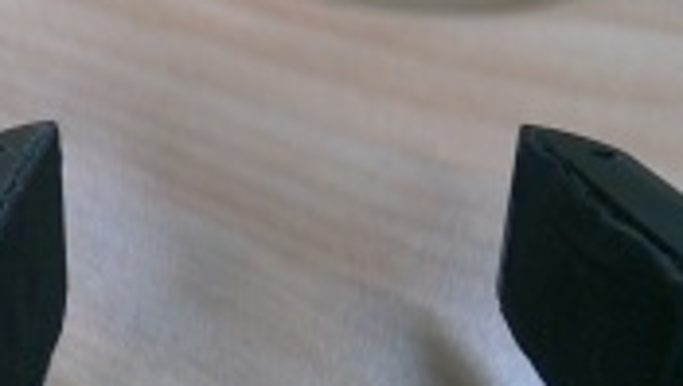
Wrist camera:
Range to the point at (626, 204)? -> 0.08 m
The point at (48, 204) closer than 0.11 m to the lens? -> Yes
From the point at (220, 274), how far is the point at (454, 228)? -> 0.04 m
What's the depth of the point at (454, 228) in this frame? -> 0.13 m
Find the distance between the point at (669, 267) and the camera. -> 0.08 m
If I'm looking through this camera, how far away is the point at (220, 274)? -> 0.12 m
